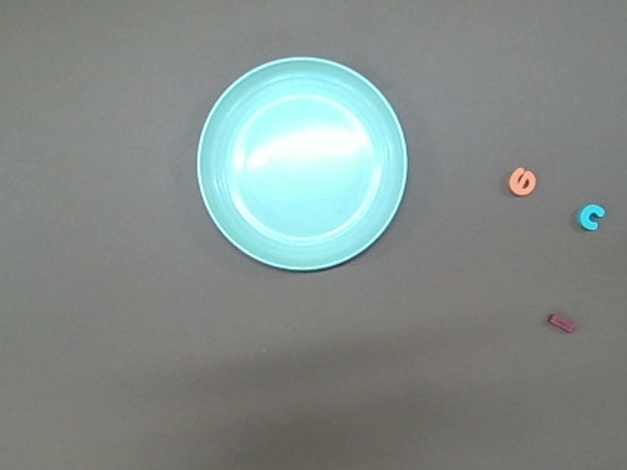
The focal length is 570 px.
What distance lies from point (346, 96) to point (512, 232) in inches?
8.36

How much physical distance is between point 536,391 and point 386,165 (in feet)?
0.913

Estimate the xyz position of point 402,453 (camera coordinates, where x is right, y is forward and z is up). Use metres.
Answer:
(0.093, 0.577, -0.227)

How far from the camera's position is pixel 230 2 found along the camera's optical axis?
566 mm

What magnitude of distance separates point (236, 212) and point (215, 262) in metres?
0.057

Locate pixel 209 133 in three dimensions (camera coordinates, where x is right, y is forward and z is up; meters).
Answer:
(-0.097, 0.544, 0.094)

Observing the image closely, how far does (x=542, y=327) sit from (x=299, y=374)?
25.2 centimetres

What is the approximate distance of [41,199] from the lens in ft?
1.864

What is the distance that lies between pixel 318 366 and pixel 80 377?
0.246 metres

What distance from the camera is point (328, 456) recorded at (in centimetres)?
57.6

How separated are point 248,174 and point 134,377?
23.7 centimetres

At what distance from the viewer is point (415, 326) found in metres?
0.575

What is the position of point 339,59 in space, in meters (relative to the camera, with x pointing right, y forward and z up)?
(0.025, 0.569, 0.169)

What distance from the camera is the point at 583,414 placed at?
578mm

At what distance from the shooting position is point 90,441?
57.4cm

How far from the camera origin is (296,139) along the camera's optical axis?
1.840 ft

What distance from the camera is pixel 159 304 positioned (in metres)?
0.571

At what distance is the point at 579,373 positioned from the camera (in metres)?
0.577
